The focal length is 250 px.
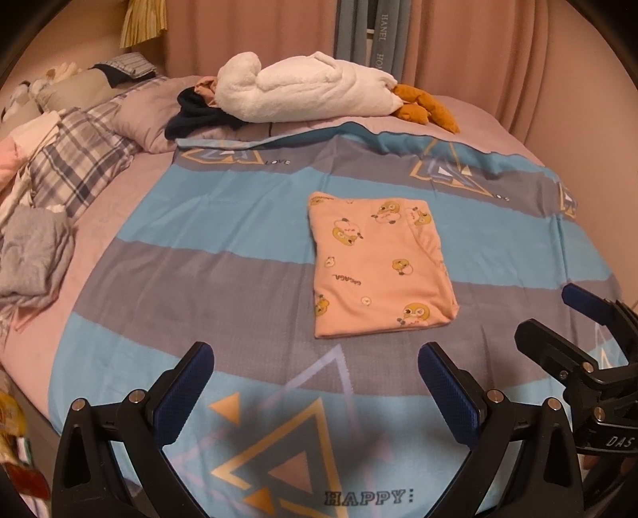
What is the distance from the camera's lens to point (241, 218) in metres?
0.39

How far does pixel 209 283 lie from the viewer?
0.996 ft

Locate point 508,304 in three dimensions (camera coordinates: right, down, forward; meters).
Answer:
(0.291, 0.048, 0.291)

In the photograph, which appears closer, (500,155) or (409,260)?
(409,260)

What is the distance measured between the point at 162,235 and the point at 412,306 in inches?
15.93

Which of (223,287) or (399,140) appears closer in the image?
(223,287)

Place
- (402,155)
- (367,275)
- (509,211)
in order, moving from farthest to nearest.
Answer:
(402,155) → (509,211) → (367,275)

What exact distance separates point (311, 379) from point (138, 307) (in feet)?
0.83

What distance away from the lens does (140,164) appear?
0.57 metres

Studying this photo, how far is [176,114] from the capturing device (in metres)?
0.60

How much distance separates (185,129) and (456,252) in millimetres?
752

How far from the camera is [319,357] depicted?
0.814 feet

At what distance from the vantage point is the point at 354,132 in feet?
1.76

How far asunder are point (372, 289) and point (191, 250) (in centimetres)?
27.0

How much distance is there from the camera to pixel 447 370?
82 mm

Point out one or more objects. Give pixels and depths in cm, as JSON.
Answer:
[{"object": "white plush toy", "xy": [303, 92], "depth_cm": 47.2}, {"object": "dark garment", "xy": [199, 116], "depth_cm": 52.6}]

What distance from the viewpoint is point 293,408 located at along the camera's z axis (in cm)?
21.2

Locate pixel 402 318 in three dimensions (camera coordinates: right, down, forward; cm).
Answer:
(9.5, 5.1, 26.3)
